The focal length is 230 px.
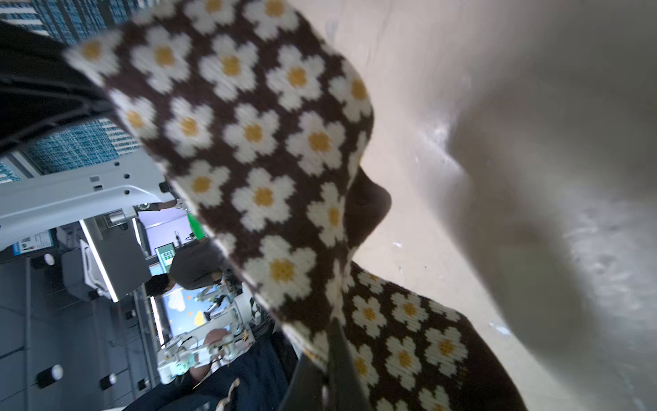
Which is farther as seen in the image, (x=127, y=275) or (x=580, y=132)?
(x=127, y=275)

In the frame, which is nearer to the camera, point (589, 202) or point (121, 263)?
point (589, 202)

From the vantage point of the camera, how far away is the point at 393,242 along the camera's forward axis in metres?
0.20

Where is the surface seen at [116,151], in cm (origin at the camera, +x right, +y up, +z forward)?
(-50.7, 11.8, 56.1)

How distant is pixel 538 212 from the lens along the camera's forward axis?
0.11m

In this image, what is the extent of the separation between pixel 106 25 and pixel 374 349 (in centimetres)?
65.1

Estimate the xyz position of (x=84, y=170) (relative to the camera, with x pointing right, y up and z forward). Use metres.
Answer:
(-0.294, 0.038, 0.282)

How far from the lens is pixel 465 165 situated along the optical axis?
128 millimetres

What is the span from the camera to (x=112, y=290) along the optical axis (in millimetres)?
716

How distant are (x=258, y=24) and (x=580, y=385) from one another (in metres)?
0.20

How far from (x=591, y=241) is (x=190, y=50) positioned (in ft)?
0.53

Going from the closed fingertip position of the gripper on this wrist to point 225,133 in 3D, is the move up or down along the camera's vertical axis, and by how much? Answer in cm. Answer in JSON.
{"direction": "up", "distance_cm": 7.2}

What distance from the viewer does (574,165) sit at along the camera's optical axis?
9.3 cm

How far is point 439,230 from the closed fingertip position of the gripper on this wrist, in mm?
104

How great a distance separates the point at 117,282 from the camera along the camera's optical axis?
0.73 meters

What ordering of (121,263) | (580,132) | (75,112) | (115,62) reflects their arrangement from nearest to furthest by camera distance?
(115,62)
(580,132)
(75,112)
(121,263)

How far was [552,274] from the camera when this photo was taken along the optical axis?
0.362 ft

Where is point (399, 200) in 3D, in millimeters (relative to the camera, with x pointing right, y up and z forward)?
(58, 3, 177)

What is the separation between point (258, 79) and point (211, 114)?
17 mm

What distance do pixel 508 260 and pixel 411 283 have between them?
0.266 feet

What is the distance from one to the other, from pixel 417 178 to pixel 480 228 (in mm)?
46

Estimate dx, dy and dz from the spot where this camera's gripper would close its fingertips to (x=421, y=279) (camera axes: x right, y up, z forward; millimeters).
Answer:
(77, -6, 88)

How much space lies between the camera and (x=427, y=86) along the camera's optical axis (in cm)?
13.2

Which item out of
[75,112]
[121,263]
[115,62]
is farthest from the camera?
[121,263]

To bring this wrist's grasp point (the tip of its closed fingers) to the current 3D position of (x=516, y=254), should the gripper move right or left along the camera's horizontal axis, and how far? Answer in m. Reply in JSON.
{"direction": "right", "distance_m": 0.100}

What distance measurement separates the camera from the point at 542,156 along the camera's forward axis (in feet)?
0.33

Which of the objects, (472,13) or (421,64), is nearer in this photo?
(472,13)
